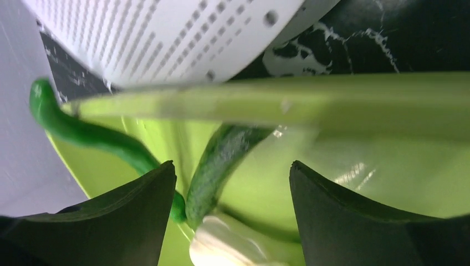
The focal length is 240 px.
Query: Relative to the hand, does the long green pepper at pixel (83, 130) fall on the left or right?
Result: left
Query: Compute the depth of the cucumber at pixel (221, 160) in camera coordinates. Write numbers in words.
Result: sixteen centimetres
